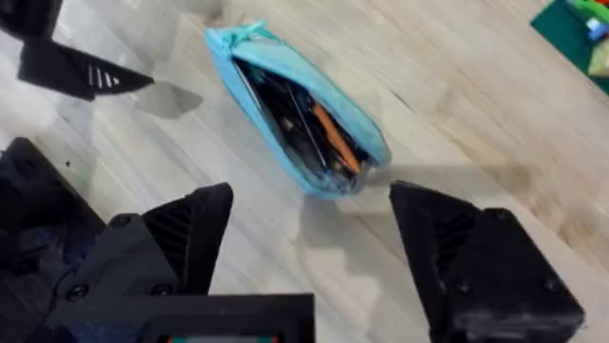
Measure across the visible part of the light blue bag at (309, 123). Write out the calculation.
True size: about 21.8 cm
Endpoints: (219, 28), (364, 182)
Size in pixels = sqrt((364 - 219)^2 + (182 - 28)^2) = 212 px
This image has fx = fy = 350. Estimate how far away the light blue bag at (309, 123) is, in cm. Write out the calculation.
Distance from the camera = focal length * true size / size in pixels = 350 * 21.8 / 212 = 36.0 cm
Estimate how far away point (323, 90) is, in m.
0.318
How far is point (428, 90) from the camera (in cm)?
39.1
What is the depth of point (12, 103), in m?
0.499
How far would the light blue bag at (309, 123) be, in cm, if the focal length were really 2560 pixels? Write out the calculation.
Distance from the camera = focal length * true size / size in pixels = 2560 * 21.8 / 212 = 263.2 cm
